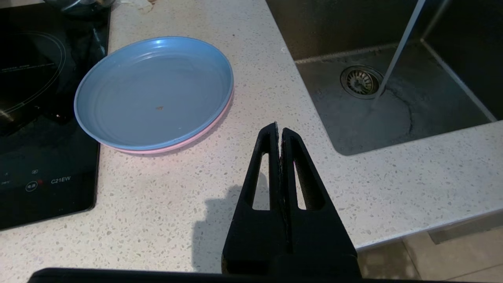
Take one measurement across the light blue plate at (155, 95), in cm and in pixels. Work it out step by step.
Physical span: about 18.9 cm
Opposite edges: (76, 116), (233, 75)
Span in pixels = sqrt((233 - 76)^2 + (116 - 75)^2) = 162 px
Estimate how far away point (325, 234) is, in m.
0.08
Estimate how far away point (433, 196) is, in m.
0.28
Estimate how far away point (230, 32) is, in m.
0.43
